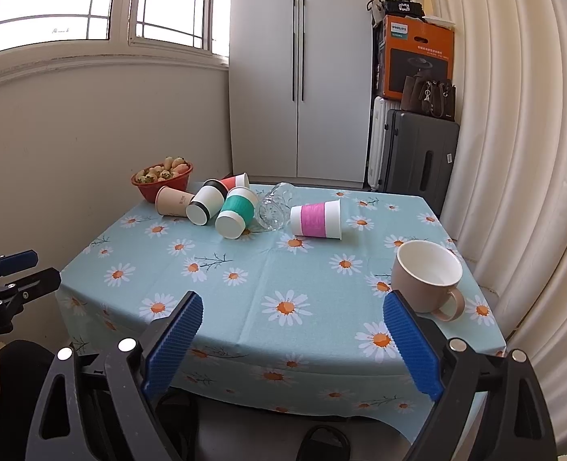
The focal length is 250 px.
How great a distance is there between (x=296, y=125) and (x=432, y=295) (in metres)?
1.618

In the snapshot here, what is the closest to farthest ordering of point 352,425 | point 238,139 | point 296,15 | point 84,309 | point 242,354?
1. point 242,354
2. point 84,309
3. point 352,425
4. point 296,15
5. point 238,139

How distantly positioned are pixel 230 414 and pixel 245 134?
172.9cm

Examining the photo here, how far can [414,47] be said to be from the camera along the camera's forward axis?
3.198 feet

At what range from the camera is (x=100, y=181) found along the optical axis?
2.343 ft

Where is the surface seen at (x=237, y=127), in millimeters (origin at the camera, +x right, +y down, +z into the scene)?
(-346, -771, 1728)

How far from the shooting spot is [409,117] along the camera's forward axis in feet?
3.391

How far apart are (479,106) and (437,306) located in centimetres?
112.9

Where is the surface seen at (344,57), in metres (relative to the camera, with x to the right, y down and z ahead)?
(0.399, -1.158, 1.329)

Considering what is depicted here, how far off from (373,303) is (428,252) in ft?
0.373

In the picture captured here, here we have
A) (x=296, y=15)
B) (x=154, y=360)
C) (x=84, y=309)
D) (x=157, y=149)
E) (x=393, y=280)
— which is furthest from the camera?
(x=296, y=15)

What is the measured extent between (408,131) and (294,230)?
1004mm

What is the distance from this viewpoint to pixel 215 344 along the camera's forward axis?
0.280m

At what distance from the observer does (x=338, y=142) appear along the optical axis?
1660 millimetres

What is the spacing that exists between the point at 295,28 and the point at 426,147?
1.166m

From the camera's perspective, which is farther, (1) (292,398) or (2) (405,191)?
(2) (405,191)

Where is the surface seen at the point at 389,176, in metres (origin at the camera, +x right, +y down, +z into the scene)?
(0.596, -0.306, 1.284)

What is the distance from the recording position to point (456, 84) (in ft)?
3.181

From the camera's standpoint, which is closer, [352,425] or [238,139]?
[352,425]

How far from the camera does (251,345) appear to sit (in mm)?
275

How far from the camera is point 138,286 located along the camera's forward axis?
0.353 meters

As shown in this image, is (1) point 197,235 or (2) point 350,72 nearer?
(1) point 197,235

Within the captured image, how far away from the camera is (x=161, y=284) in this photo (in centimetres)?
36.2
